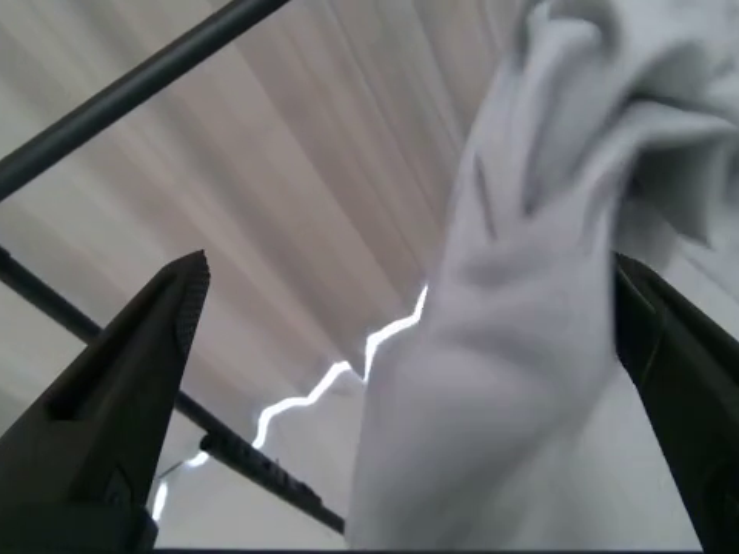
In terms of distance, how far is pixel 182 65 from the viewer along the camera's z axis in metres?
0.505

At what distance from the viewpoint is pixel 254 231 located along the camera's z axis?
1186 millimetres

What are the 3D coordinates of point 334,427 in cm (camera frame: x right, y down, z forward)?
(-10.0, 42.6, 141.5)

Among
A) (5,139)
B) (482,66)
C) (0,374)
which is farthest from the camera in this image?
(482,66)

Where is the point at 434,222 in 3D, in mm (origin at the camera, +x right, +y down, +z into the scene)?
(187, -159, 1451)

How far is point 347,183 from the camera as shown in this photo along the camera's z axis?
4.105 feet

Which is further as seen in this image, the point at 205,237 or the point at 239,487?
the point at 239,487

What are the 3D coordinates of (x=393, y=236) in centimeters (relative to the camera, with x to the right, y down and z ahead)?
(6.5, -11.5, 140.6)

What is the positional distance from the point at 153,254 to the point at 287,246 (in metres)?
0.316

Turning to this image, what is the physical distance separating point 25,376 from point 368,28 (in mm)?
1076

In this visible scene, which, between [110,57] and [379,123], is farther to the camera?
[379,123]

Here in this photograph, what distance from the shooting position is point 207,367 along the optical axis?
131.6 cm

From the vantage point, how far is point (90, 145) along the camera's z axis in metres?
0.927

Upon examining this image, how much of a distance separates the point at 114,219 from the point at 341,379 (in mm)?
793

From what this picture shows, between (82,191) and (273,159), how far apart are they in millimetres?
395

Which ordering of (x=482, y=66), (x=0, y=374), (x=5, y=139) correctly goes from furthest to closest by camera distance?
(x=482, y=66)
(x=0, y=374)
(x=5, y=139)

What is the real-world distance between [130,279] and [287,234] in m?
0.373

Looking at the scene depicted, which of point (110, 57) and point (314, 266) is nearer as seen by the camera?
point (110, 57)

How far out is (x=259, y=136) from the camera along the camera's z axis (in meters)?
1.085

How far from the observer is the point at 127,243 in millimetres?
1056

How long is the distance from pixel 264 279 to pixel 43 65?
63.6 centimetres

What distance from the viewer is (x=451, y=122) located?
4.339ft

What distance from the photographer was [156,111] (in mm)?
958
